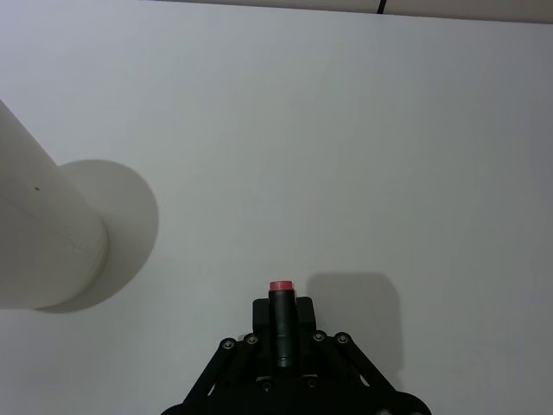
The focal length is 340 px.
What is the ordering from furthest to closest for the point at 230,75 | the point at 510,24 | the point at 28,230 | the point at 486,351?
the point at 510,24, the point at 230,75, the point at 486,351, the point at 28,230

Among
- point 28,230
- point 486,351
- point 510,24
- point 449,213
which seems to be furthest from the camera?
point 510,24

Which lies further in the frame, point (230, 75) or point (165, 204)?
point (230, 75)

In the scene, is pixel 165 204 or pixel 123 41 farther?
pixel 123 41

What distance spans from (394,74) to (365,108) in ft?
0.130

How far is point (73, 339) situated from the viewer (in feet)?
0.571

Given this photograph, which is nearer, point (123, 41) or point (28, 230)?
point (28, 230)

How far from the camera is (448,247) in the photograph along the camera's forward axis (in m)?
0.202

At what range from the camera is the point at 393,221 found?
0.675ft

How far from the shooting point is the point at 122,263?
0.618 ft

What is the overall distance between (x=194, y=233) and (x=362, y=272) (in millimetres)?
99

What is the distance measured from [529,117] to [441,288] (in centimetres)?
14.6

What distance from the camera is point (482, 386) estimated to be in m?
0.177

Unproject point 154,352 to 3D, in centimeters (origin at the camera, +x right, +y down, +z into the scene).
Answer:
(-6.2, 7.4, 17.4)

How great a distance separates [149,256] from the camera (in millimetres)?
190

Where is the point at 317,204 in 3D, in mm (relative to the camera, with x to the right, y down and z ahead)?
(26, -2, 207)

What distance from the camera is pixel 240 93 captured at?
9.24 inches

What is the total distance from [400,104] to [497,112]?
6.9 cm

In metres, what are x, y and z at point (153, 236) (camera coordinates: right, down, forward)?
(-0.069, 0.016, 0.194)

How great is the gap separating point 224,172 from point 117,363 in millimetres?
119

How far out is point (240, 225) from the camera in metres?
0.200

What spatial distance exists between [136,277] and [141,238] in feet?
0.072

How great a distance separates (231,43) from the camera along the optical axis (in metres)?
0.254
